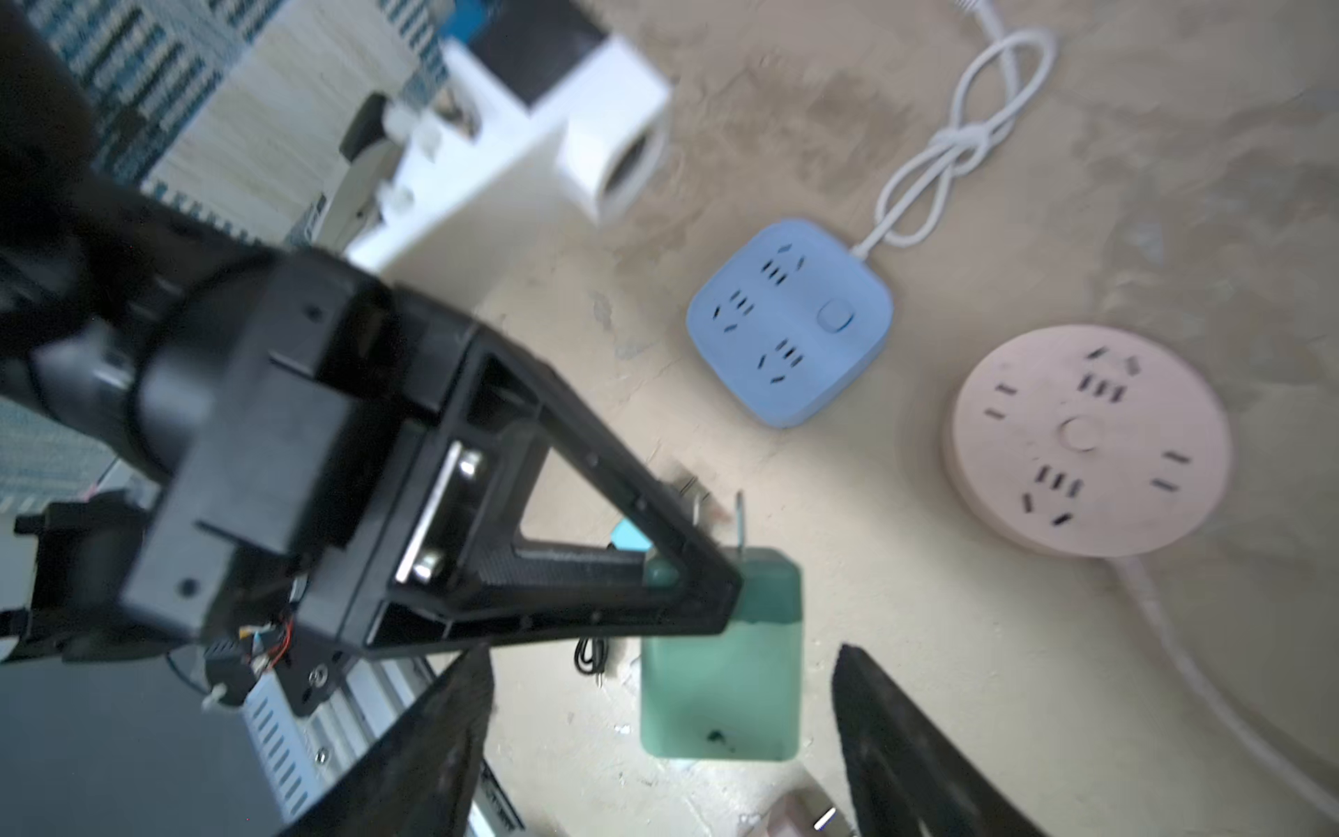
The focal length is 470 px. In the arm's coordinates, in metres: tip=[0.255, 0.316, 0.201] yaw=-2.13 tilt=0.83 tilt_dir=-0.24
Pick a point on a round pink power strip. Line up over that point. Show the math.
Round pink power strip: pixel (1086, 437)
Spot straight below the gripper: (699, 662)
Gap right in the image ≈ 0.148 m
Gap up in the image ≈ 0.078 m
Image right, in the arm's axes = (cos(yaw), sin(yaw)) = (cos(-2.13), sin(-2.13)) = (-0.531, -0.848)
Image up, in the arm's axes = (-sin(yaw), cos(yaw)) = (0.848, -0.531)
Move = gap right × image right + gap up × image up = 0.148 × (-0.531, -0.848) + 0.078 × (0.848, -0.531) = (-0.012, -0.167) m
Goal = tip + move = (0.255, 0.316) + (-0.012, -0.167) = (0.243, 0.149) m
Length of the move = √((-0.012)² + (-0.167)²) = 0.167 m
Already lined up (within 0.02 m)? 0.167 ≥ 0.02, so no
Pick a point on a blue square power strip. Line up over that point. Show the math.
Blue square power strip: pixel (789, 322)
Spot straight below the gripper: (699, 662)
Gap right in the image ≈ 0.023 m
Gap up in the image ≈ 0.149 m
Image right, in the arm's axes = (cos(yaw), sin(yaw)) = (cos(-2.13), sin(-2.13)) = (-0.531, -0.848)
Image up, in the arm's axes = (-sin(yaw), cos(yaw)) = (0.848, -0.531)
Move = gap right × image right + gap up × image up = 0.023 × (-0.531, -0.848) + 0.149 × (0.848, -0.531) = (0.114, -0.099) m
Goal = tip + move = (0.255, 0.316) + (0.114, -0.099) = (0.369, 0.217) m
Length of the move = √(0.114² + (-0.099)²) = 0.151 m
Already lined up (within 0.02 m)? 0.151 ≥ 0.02, so no
